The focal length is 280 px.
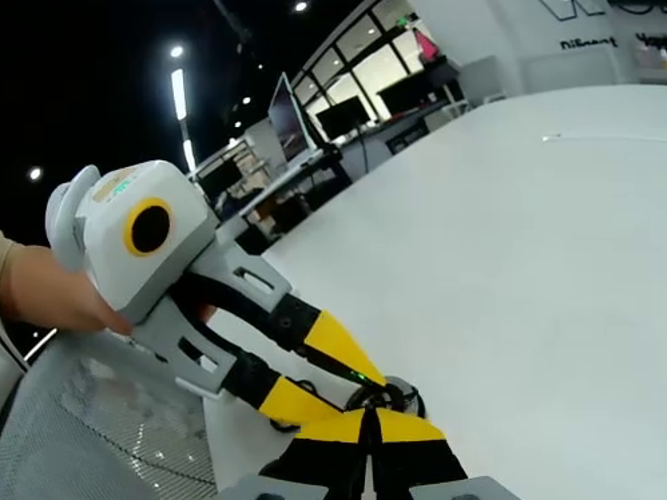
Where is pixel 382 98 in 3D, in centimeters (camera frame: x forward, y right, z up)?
(313.9, 56.0, 190.7)

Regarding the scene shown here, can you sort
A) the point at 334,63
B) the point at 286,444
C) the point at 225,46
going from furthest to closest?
the point at 334,63, the point at 225,46, the point at 286,444

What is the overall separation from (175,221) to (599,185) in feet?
1.110

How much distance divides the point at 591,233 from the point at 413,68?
3.488 metres

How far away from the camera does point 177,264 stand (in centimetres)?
13.9

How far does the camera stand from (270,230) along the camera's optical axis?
3.510 meters

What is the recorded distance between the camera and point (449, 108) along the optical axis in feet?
6.513

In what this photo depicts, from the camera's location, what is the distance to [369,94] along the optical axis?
11.641 feet

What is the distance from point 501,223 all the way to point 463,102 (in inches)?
92.42

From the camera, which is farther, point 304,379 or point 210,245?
point 304,379

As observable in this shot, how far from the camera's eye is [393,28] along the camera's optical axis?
8.485ft

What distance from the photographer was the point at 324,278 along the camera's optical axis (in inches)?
13.02

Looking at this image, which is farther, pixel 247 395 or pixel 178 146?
pixel 178 146

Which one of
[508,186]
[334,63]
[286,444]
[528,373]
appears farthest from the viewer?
[334,63]

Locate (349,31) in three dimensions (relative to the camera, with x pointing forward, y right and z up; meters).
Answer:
(3.021, 0.105, 2.996)

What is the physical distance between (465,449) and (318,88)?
4903 millimetres

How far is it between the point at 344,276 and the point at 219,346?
195 millimetres

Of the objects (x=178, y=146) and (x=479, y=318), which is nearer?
(x=479, y=318)

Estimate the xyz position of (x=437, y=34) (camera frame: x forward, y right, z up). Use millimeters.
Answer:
(1785, 806, 1885)

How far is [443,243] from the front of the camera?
25.2cm

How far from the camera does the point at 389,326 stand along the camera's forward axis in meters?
0.200

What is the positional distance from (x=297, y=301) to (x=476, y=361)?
0.104 metres

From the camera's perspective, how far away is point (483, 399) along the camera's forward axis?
0.364ft
